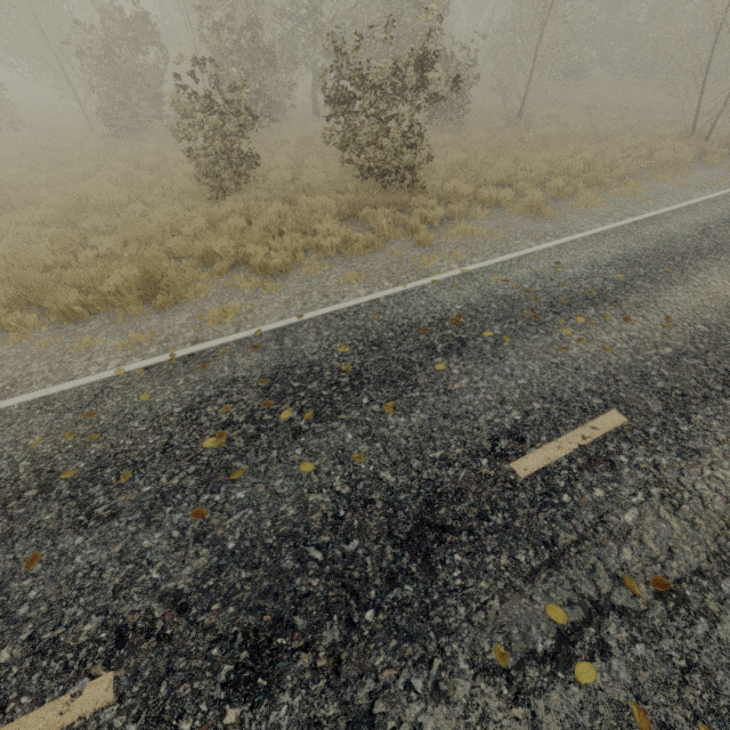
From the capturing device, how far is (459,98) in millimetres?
15445

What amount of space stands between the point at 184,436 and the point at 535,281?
19.0 ft

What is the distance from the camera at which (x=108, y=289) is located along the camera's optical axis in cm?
577

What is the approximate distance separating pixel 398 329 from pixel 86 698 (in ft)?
15.2

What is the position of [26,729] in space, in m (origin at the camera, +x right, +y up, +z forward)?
(-2.11, -2.28, 2.28)

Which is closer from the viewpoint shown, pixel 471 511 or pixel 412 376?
pixel 471 511

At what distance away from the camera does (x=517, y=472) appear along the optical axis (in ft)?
11.5

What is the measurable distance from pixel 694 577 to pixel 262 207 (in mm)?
9543

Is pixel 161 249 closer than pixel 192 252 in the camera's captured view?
No

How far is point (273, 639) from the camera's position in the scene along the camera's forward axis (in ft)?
8.50

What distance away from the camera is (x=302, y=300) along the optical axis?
6.36m

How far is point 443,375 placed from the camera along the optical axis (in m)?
4.52

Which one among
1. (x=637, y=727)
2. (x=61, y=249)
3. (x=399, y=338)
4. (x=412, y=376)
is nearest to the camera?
(x=637, y=727)

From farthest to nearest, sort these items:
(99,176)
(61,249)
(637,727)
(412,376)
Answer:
(99,176) → (61,249) → (412,376) → (637,727)

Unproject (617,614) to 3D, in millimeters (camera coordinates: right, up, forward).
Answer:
(1839, -1814, 2656)

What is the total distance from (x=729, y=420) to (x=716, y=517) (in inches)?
52.8

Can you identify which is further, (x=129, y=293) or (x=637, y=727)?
(x=129, y=293)

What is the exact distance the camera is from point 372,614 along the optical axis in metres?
2.69

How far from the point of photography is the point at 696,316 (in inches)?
207

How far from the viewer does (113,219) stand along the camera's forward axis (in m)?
8.93

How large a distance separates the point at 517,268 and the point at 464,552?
17.3 ft

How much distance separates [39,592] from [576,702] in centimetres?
395
